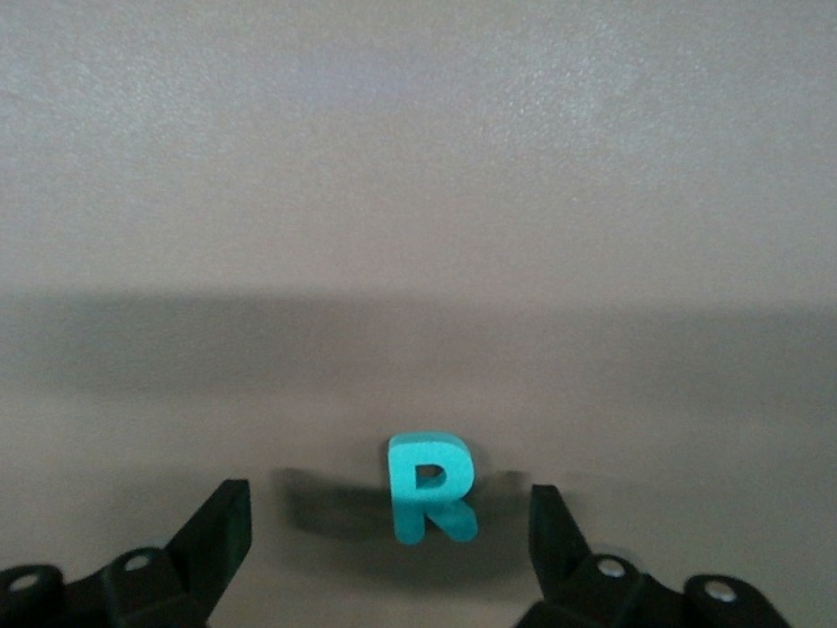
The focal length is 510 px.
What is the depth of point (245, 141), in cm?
13.9
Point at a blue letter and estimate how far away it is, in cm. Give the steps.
Position in the image: (420, 496)
Edge pixels: (429, 431), (434, 522)
Span in pixels = sqrt((434 - 429)^2 + (522 - 431)^2) = 91 px
Actual span: about 2.7 cm
Depth = focal length * actual span / span in pixels = 510 * 2.7 / 91 = 15.1 cm
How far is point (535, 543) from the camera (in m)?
0.14
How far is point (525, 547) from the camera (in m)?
0.16
